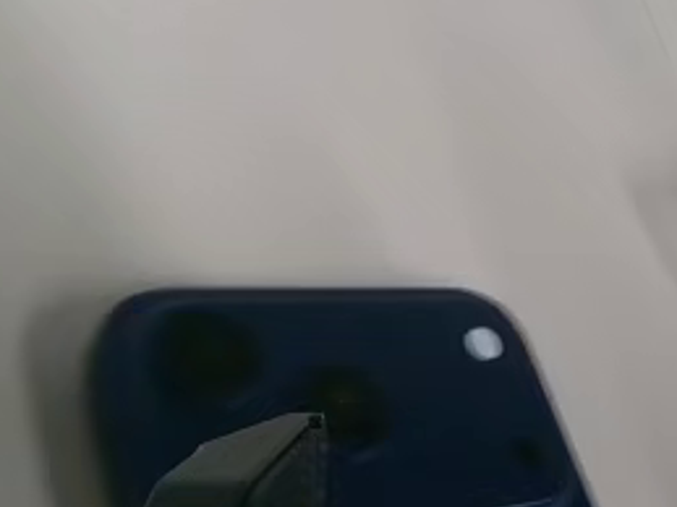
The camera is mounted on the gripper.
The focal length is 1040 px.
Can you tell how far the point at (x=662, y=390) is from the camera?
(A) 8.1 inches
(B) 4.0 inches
A
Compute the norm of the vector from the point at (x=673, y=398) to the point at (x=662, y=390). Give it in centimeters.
0.3 centimeters
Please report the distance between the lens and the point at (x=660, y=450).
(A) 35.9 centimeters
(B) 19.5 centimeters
B
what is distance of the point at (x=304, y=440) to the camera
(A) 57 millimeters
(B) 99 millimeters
B
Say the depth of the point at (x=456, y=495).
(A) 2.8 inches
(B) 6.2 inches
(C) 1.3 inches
B
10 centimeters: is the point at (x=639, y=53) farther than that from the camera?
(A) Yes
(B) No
A
